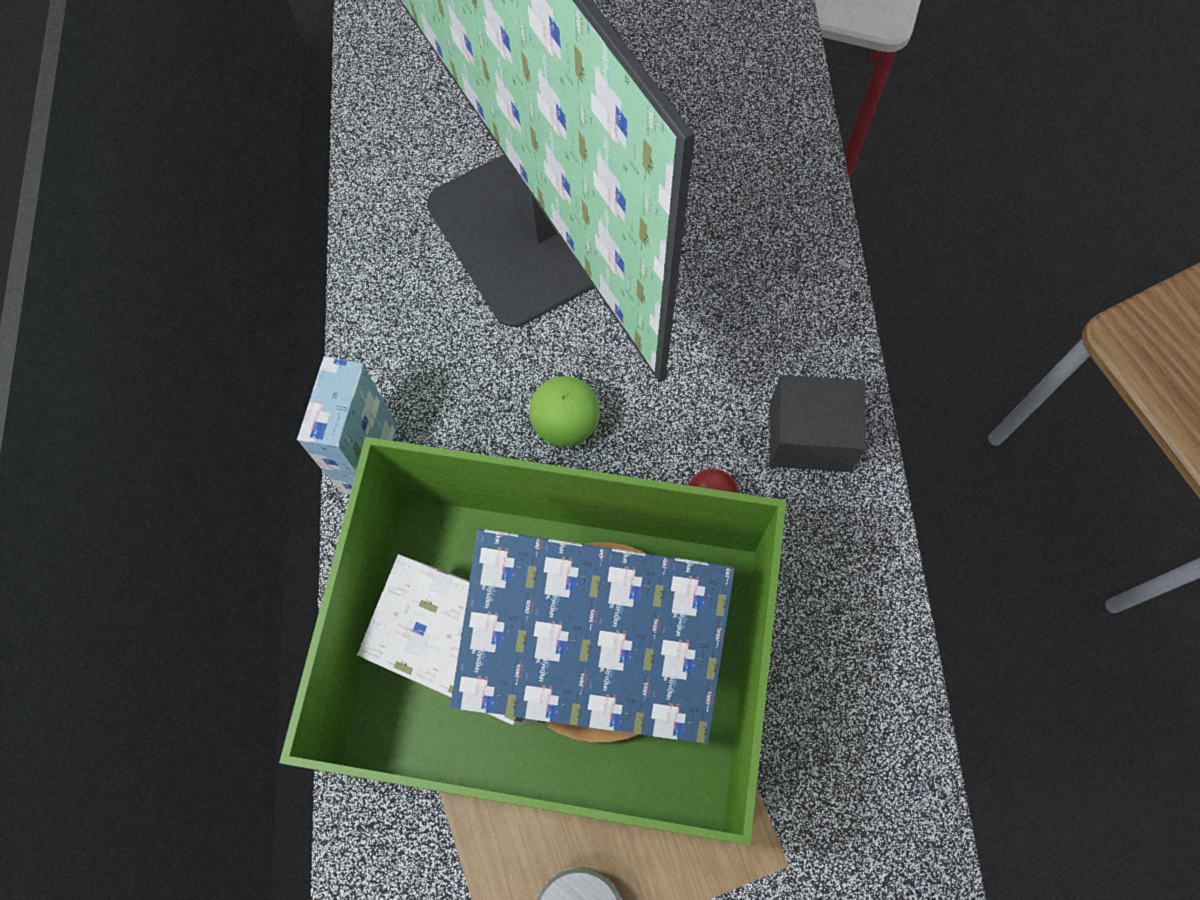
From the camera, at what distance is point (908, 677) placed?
3.395ft

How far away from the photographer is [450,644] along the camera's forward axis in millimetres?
929

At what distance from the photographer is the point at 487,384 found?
1.157 m

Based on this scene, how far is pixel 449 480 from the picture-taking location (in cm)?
101.7

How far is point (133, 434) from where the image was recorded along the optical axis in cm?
132.9

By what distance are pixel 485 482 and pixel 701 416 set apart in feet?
0.907

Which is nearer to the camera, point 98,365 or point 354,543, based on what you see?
point 354,543

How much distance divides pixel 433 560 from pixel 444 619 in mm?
152

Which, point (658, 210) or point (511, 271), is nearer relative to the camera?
point (658, 210)

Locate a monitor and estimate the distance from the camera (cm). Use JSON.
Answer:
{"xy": [569, 161], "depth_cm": 88.9}

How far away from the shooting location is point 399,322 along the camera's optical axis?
1.186 meters

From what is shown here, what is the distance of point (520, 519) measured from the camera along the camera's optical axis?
1096 mm

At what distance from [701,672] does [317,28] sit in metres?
2.068

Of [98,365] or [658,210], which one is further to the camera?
[98,365]

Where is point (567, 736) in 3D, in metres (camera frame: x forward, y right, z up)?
(0.994, -0.032, -0.284)

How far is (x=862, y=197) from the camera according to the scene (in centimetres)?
221.1

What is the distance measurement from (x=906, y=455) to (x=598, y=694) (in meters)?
1.277

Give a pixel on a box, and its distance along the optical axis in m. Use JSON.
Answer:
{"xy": [817, 423], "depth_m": 1.054}

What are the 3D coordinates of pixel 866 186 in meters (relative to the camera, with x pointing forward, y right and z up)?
(2.221, 0.590, 0.584)
